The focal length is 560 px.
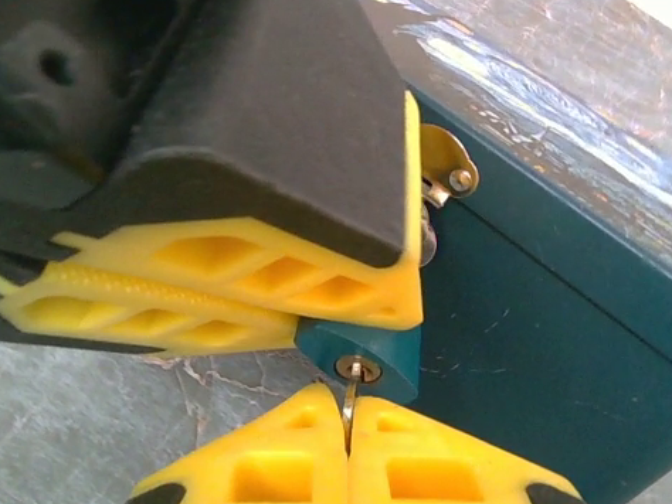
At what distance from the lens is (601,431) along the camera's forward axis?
12.7 centimetres

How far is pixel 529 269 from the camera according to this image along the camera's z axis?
121mm

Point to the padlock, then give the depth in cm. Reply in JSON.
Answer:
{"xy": [390, 354], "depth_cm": 9.7}

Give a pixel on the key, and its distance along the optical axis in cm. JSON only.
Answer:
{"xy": [348, 404], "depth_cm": 8.8}

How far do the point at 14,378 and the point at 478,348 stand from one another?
5.77 inches

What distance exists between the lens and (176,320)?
0.266 feet

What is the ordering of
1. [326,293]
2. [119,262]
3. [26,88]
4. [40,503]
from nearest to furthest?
1. [26,88]
2. [119,262]
3. [326,293]
4. [40,503]

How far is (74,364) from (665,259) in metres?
0.176

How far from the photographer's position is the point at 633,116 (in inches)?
13.48

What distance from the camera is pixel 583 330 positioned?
0.393ft

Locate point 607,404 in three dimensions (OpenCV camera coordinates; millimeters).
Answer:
(61, 34, 124)

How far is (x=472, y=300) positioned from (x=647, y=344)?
1.47 inches

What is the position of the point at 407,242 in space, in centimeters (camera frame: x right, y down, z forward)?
(0.9, -0.1, 6.9)

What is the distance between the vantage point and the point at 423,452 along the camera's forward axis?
74mm

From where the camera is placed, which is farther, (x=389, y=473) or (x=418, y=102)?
(x=418, y=102)

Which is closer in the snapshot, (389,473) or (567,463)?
(389,473)

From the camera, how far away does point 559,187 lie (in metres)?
0.113

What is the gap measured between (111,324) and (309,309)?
2.7cm

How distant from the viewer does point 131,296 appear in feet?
0.226
